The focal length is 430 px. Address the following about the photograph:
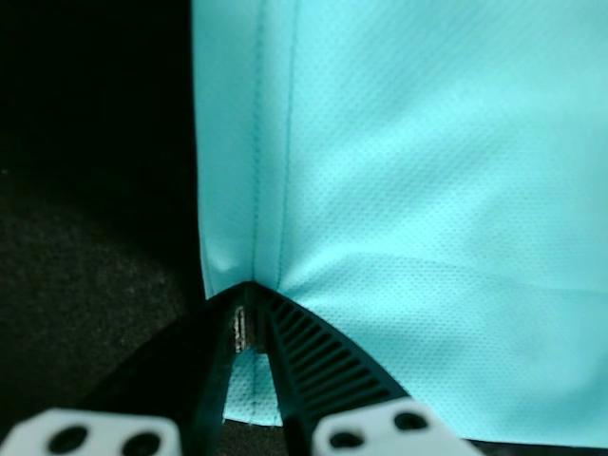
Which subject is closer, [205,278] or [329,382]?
[329,382]

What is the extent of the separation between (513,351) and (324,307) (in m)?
0.074

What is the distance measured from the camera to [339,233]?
0.138 m

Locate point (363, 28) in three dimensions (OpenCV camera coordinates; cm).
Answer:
(1.9, -5.4, 12.0)

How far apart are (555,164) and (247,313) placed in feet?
0.356

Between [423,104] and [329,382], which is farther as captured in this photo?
[423,104]

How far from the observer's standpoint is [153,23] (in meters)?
0.117

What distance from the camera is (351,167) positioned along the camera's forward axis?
0.131 m

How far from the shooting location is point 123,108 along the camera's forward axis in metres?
0.125

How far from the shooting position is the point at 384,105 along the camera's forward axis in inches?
5.05

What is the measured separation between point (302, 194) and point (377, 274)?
0.038 meters

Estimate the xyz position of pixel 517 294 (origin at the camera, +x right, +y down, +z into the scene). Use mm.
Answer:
(79, 25, 154)

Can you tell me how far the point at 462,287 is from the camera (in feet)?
0.493

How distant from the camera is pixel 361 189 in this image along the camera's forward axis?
5.23 inches

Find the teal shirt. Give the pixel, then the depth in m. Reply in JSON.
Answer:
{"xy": [427, 189], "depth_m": 0.137}

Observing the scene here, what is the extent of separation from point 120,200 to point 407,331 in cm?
10.5

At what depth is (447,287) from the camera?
15.0 cm
